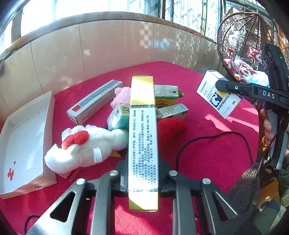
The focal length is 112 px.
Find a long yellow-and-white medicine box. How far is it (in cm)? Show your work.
Location: (142, 137)
Opposite edges: (128, 143), (157, 143)
Apparent span = 157 - 128 = 29 px
Actual span: about 2.1 cm
Depth = focal length * actual span / apparent span = 112 * 2.1 / 29 = 8.1 cm
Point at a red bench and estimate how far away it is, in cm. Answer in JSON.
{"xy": [207, 148], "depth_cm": 18.3}
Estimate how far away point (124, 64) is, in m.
0.486
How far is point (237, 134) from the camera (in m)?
0.202
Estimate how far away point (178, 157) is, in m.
0.170
